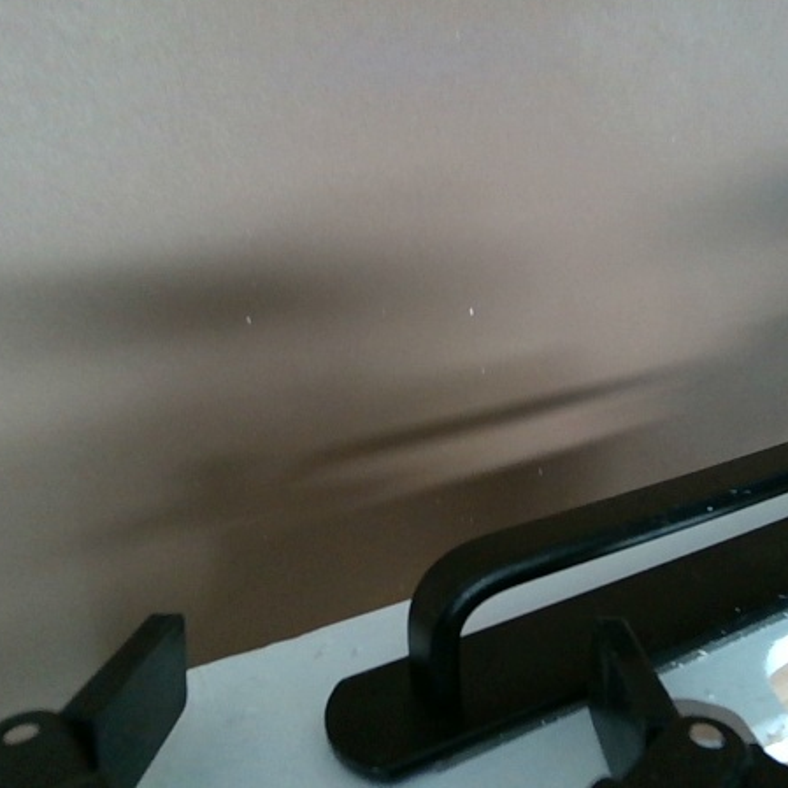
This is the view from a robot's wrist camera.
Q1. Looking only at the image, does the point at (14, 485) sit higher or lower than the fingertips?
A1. Higher.

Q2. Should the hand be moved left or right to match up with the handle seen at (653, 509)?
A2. Right.

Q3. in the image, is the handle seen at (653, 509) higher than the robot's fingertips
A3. Yes.

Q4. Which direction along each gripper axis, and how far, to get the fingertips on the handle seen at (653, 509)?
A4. Right by 6.6 cm, up by 2.8 cm, forward by 0.7 cm.

